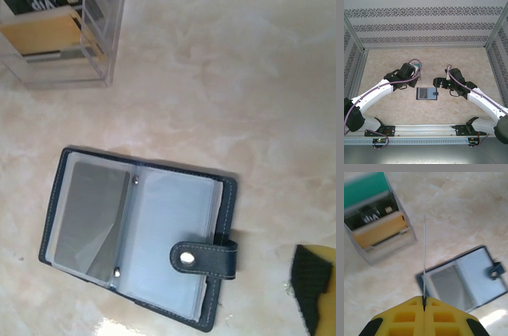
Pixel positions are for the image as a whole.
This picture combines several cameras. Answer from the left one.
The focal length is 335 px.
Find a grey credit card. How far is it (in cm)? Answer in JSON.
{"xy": [87, 216], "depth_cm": 27.0}
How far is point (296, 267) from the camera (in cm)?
9.2
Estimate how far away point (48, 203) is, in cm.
30.8
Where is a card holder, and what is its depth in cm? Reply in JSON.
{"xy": [138, 237], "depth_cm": 25.0}
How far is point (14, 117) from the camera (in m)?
0.353
